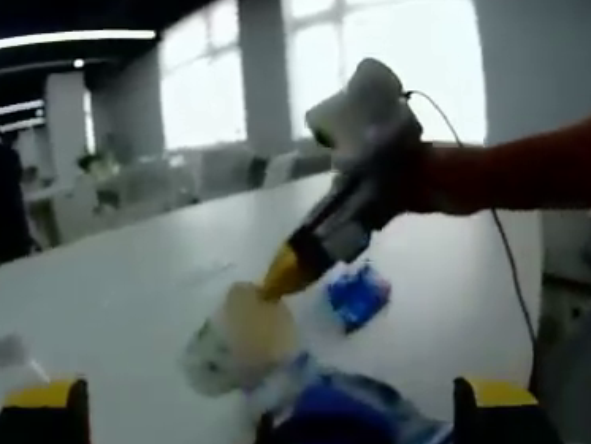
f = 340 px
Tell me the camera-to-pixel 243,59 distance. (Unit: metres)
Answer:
~3.27 m
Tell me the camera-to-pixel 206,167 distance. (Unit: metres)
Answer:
~2.69 m
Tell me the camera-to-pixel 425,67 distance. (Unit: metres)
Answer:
~2.22 m
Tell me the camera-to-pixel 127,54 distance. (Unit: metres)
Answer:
~4.63 m
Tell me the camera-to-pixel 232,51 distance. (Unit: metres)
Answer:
~3.35 m
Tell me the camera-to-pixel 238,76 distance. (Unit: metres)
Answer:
~3.39 m
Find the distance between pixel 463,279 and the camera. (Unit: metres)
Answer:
~0.56 m
